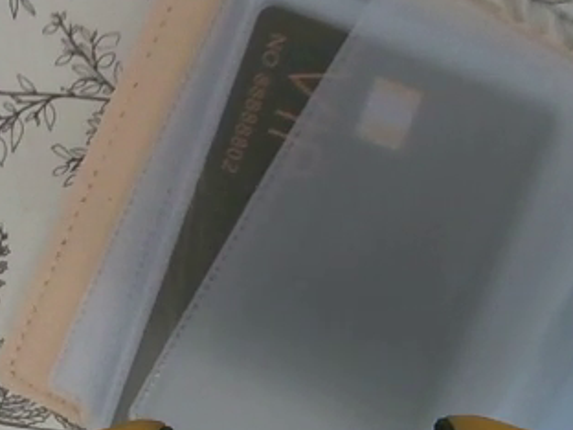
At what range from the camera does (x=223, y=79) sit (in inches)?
4.96

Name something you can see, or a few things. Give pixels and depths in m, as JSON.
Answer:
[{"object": "dark card", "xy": [235, 175], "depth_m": 0.129}]

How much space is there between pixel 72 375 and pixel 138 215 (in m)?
0.037

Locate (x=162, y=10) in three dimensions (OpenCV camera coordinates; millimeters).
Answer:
(-23, -39, 136)

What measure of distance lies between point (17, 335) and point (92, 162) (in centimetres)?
3.9

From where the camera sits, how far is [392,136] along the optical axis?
0.407 ft

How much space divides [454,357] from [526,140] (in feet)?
0.134

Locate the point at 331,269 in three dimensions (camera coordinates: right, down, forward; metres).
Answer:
(0.008, 0.010, 0.131)

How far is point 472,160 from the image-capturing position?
124mm

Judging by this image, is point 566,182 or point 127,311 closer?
point 566,182

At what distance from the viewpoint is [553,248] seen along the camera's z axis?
0.408ft

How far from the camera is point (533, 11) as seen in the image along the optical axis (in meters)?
0.127

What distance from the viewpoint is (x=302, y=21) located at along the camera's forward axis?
126 millimetres

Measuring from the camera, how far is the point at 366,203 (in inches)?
5.02

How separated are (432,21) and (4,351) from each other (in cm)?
10.7

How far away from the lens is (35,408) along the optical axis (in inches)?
5.94
